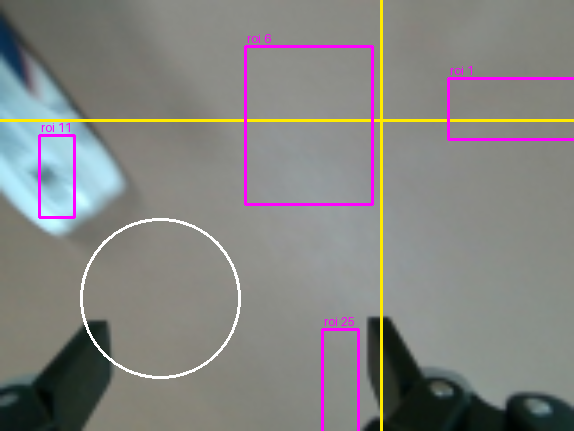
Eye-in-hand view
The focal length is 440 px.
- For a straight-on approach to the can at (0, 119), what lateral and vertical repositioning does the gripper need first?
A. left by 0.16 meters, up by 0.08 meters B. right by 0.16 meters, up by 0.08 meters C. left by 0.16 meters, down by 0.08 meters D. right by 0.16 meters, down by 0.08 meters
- A.
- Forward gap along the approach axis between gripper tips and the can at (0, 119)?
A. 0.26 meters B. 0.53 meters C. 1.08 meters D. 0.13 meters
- D.
